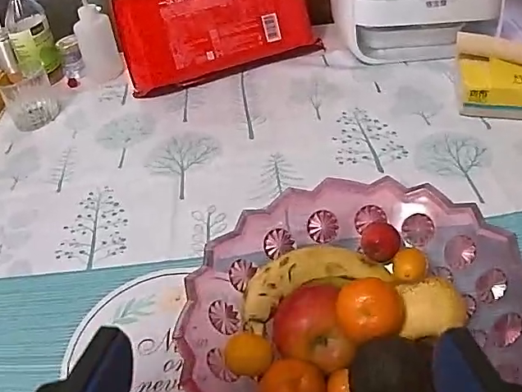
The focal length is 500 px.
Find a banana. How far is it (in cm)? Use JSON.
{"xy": [314, 268], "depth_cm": 40.4}
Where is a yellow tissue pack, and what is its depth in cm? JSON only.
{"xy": [507, 87], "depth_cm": 57.7}
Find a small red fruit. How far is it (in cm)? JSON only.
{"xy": [380, 239], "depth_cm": 41.2}
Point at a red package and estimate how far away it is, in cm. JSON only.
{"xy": [212, 38], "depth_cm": 69.6}
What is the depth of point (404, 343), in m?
0.306
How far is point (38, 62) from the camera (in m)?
0.759
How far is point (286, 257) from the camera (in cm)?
40.5
